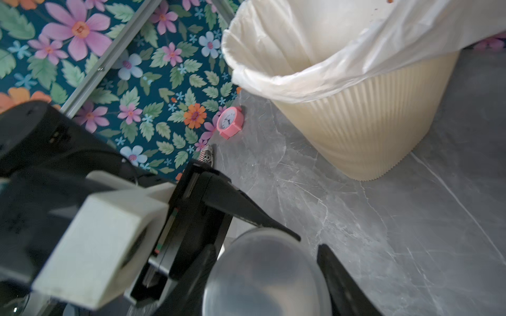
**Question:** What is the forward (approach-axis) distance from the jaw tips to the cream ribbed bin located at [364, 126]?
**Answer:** about 0.131 metres

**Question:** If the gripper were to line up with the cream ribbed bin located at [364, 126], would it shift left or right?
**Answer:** right

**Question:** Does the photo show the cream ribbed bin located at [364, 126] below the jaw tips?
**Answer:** no

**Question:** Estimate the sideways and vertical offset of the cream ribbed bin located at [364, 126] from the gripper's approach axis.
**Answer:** 0.115 metres right, then 0.024 metres up

